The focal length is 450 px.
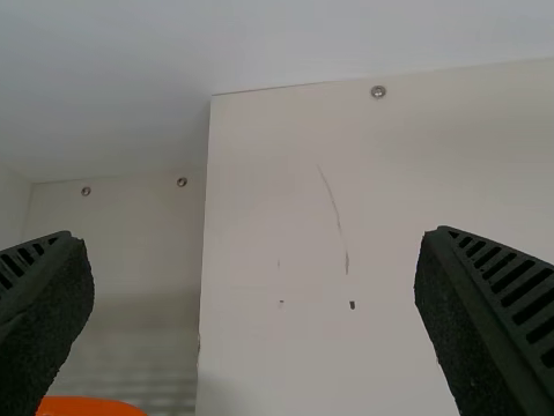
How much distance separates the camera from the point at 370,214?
0.40 m

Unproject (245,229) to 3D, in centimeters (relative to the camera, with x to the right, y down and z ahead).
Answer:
(-2.8, 1.9, 41.0)

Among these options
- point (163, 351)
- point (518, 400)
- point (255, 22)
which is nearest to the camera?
point (518, 400)

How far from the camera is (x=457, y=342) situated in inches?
3.58

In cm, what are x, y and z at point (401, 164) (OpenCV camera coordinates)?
(11.4, -4.0, 41.0)

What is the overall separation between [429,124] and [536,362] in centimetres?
38.0

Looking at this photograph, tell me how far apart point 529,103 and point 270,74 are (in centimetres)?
24.7

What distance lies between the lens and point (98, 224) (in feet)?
2.00

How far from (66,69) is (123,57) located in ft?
0.20

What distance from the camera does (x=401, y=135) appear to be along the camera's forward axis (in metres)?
0.42

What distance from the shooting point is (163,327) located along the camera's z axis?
0.54 metres

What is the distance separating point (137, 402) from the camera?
51.0cm

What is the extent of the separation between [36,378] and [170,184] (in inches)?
21.28

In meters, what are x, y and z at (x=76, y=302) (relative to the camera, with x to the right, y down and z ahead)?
(-0.048, 0.022, 0.108)

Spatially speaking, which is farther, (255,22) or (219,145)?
(219,145)

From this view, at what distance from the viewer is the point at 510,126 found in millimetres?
408

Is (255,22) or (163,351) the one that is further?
(163,351)

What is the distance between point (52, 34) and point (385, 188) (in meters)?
0.32

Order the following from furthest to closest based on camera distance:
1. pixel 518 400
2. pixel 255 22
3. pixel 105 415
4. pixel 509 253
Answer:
pixel 255 22 > pixel 105 415 > pixel 509 253 > pixel 518 400

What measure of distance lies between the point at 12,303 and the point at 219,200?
34.1 centimetres

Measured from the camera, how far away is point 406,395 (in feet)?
1.10

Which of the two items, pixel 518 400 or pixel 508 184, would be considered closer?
pixel 518 400

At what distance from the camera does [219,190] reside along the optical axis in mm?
430
